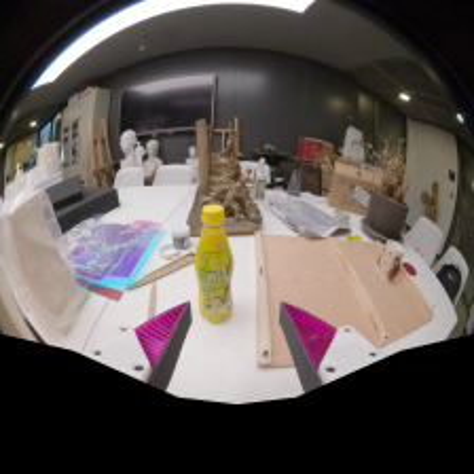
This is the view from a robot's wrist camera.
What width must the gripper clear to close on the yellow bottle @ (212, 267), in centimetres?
Best guess: 5.3 centimetres.
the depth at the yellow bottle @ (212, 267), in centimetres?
26.4 centimetres, roughly.
